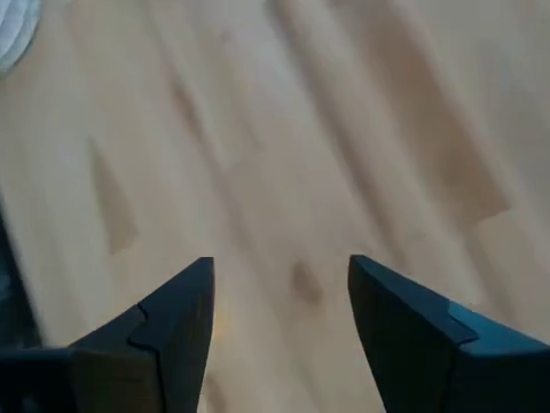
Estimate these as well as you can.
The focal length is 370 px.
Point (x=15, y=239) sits 0.348 metres from the camera.
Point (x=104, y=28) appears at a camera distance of 0.340 metres.
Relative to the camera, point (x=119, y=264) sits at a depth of 0.320 metres.
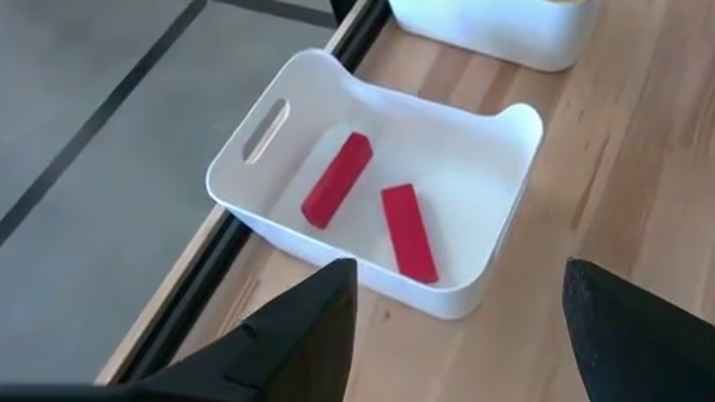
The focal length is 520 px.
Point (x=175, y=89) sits 1.870 metres from the camera.
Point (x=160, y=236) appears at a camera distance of 1.560 metres.
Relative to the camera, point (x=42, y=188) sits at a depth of 1.780 metres.
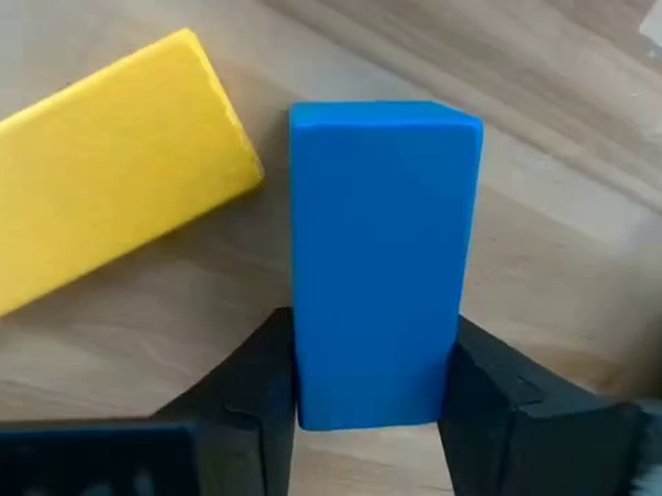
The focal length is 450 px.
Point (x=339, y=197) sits 0.072 metres from the camera.
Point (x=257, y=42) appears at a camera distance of 0.087 metres.
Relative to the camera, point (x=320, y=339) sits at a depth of 0.082 metres.
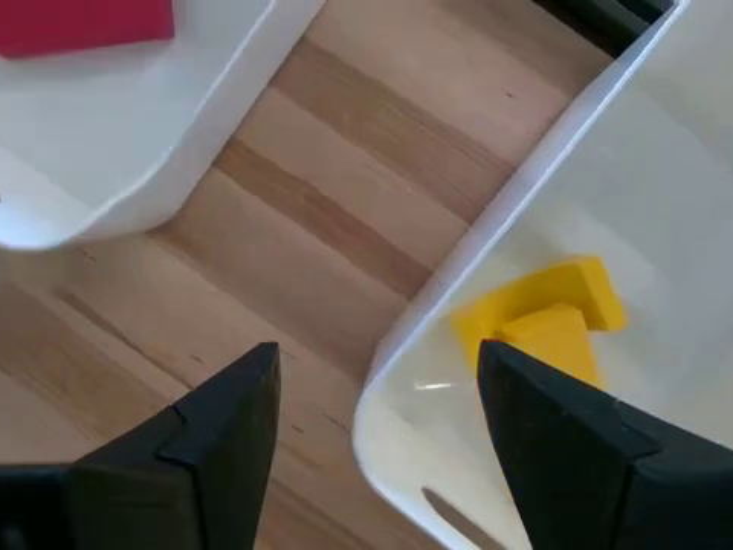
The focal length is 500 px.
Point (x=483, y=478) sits 0.231 metres from the camera.
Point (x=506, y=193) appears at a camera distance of 0.212 metres.
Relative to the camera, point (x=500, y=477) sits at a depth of 0.232 metres.
